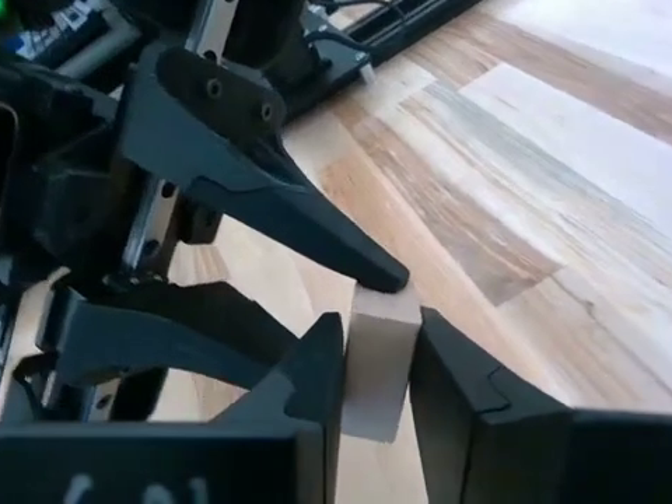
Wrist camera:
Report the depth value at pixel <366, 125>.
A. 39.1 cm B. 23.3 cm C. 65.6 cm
A.
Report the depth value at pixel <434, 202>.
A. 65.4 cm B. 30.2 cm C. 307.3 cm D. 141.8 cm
B.
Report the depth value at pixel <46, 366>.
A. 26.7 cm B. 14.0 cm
B.
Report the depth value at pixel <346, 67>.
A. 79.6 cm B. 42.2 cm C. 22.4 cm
B.
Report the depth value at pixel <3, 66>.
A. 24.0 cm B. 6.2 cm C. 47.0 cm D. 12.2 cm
D.
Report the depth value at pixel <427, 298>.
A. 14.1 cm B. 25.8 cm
B.
